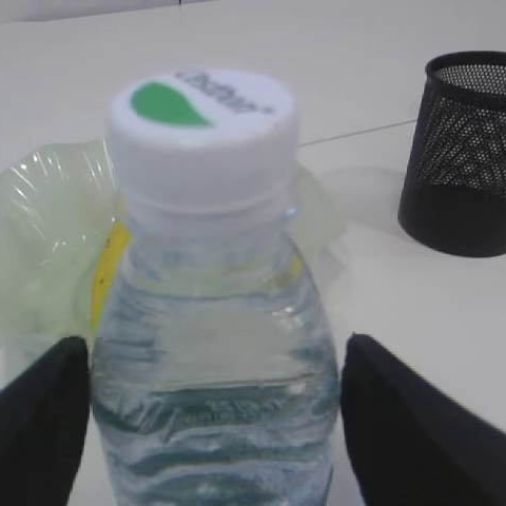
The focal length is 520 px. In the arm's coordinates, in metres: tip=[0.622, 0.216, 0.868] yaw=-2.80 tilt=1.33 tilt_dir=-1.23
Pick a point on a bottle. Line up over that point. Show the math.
Bottle: at (206, 157)
Where the gripper would land: (214, 372)
Offset right in the image ≈ -0.001 m
Offset up in the image ≈ -0.012 m (measured in the arm's xy plane; from this camera angle, the point appears above the landing spot)
Image right, in the arm's axes = (cos(yaw), sin(yaw)) = (cos(-2.80), sin(-2.80)) = (-0.942, -0.335)
Image up, in the arm's axes = (-sin(yaw), cos(yaw)) = (0.335, -0.942)
Move = offset right × image right + offset up × image up = -0.001 × (-0.942, -0.335) + (-0.012) × (0.335, -0.942) = (-0.003, 0.012) m
Goal = tip + move = (0.622, 0.216) + (-0.003, 0.012) = (0.619, 0.228) m
Distance to move = √((-0.003)² + 0.012²) = 0.012 m
Lined up before the move (within 0.02 m)? 0.012 < 0.02, so yes
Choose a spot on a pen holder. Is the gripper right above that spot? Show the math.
Pen holder: at (484, 157)
Where the gripper would land: (214, 372)
Offset right in the image ≈ 0.154 m
Offset up in the image ≈ 0.185 m
Image right, in the arm's axes = (cos(yaw), sin(yaw)) = (cos(-2.80), sin(-2.80)) = (-0.942, -0.335)
Image up, in the arm's axes = (-sin(yaw), cos(yaw)) = (0.335, -0.942)
Move = offset right × image right + offset up × image up = 0.154 × (-0.942, -0.335) + 0.185 × (0.335, -0.942) = (-0.083, -0.226) m
Goal = tip + move = (0.622, 0.216) + (-0.083, -0.226) = (0.539, -0.010) m
Distance to move = √((-0.083)² + (-0.226)²) = 0.241 m
Lined up (within 0.02 m)? 0.241 ≥ 0.02, so no
